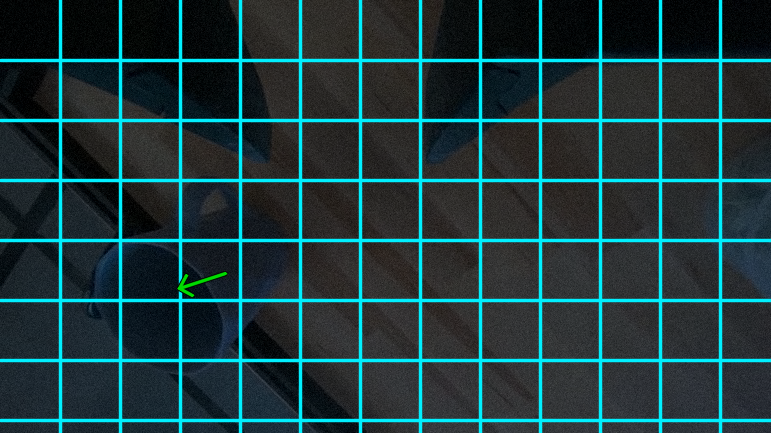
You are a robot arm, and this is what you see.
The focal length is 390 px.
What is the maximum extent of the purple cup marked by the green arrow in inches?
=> 4.5
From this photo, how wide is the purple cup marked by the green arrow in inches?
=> 3.1
